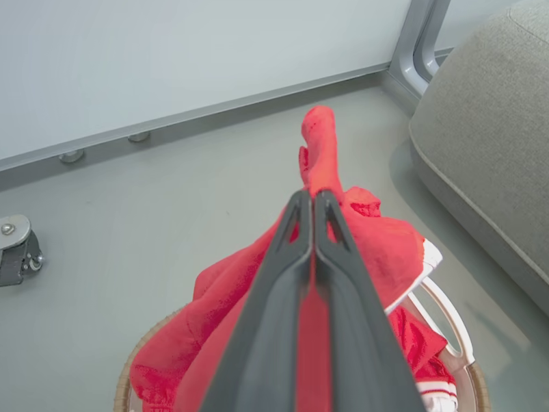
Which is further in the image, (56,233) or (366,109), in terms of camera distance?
(366,109)

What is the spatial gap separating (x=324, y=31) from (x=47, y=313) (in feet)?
1.959

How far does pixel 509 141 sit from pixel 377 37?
381 millimetres

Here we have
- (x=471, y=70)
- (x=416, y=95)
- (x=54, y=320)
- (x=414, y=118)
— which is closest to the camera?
(x=471, y=70)

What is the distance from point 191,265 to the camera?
1.651 feet

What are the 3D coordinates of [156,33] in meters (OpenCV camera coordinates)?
(-0.157, -0.234, 0.448)

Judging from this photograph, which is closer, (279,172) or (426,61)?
(279,172)

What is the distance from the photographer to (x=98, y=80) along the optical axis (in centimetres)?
46.6

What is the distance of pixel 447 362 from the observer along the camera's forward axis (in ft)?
1.074

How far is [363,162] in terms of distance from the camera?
2.069ft

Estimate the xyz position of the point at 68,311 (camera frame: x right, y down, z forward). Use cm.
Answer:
(-26.6, 13.6, 46.2)

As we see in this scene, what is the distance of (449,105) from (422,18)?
1.045 ft

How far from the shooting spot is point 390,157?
64.3 centimetres

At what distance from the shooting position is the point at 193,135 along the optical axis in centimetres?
64.5

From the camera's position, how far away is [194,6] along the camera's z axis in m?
0.441

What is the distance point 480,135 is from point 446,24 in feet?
1.505

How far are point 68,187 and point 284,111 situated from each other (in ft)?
1.364

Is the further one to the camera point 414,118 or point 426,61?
point 426,61

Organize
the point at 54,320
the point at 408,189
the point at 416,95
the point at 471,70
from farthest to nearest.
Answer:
the point at 416,95
the point at 408,189
the point at 54,320
the point at 471,70

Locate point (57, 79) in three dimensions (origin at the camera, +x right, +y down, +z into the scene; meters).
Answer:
(-0.279, -0.164, 0.441)

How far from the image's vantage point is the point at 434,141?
1.530ft

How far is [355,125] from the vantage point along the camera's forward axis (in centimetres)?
68.6

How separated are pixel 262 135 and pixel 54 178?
36.0 centimetres
